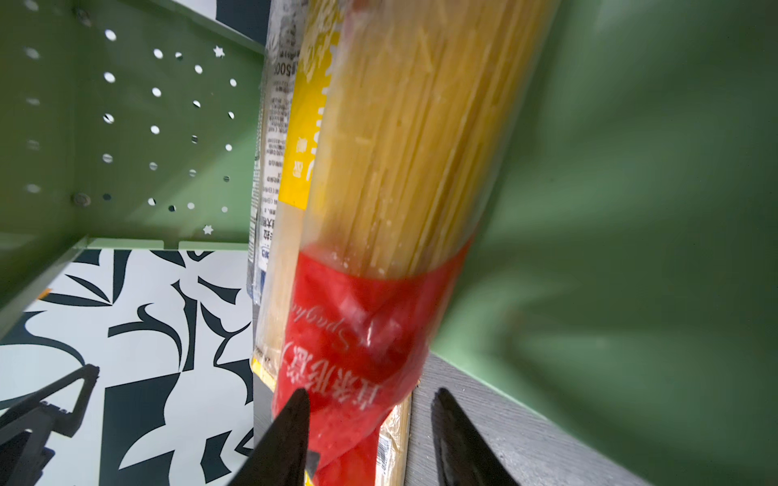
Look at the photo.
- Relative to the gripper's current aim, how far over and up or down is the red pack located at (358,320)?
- Left 4 mm and up 27 mm.
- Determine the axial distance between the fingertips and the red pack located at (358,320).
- 8 mm.
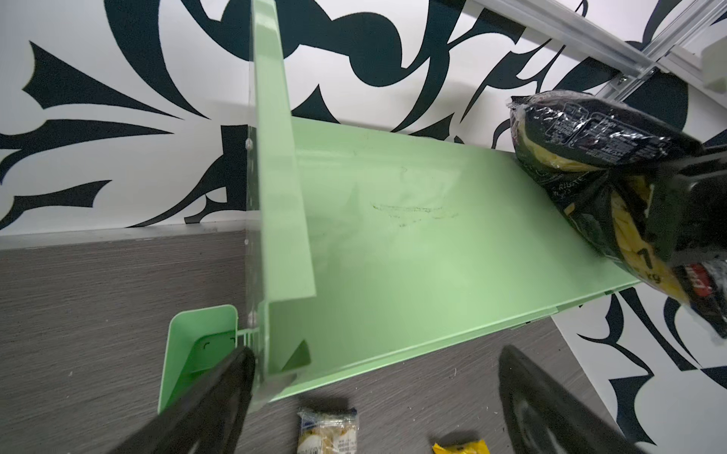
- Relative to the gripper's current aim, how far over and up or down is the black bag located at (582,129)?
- Right 207 mm and up 48 mm.
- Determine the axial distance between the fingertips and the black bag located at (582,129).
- 192 mm.
